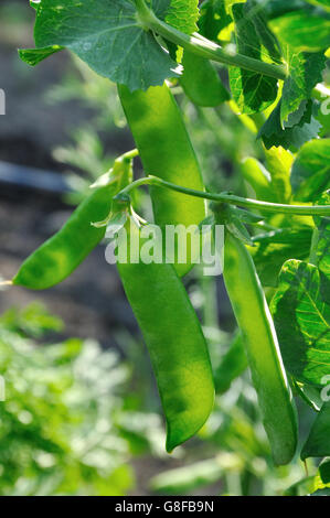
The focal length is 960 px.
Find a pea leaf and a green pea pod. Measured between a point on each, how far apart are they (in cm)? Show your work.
Pea leaf: pixel (299, 83), depth ≈ 29.9 cm
Green pea pod: pixel (262, 349), depth ≈ 31.3 cm
Difference in the image plane ≈ 8.5 cm
Depth difference = 31.3 − 29.9 = 1.4 cm
Distance = √(difference in the image plane² + depth difference²) = √(8.5² + 1.4²) = 8.6 cm
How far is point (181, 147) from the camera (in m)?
0.327
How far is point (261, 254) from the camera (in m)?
0.354
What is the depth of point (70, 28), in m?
0.296
